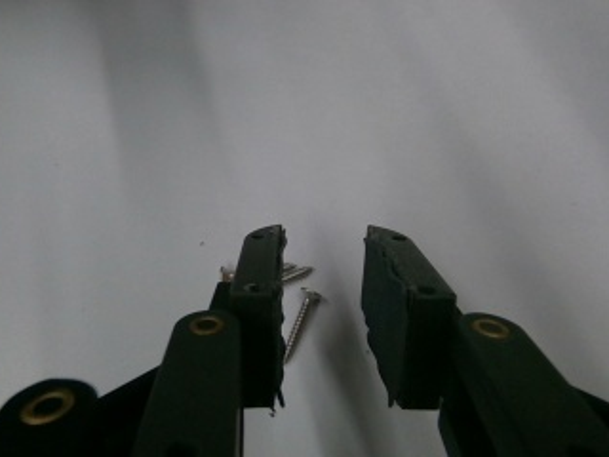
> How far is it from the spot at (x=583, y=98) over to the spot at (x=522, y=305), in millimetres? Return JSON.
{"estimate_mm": 80}
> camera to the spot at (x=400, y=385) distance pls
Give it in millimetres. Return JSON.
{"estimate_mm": 74}
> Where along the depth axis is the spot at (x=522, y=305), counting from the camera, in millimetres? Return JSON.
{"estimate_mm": 127}
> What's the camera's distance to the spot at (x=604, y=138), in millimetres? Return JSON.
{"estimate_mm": 144}
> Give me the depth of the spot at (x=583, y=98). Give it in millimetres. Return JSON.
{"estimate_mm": 150}
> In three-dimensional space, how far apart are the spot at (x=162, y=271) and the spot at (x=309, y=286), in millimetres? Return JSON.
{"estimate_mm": 52}
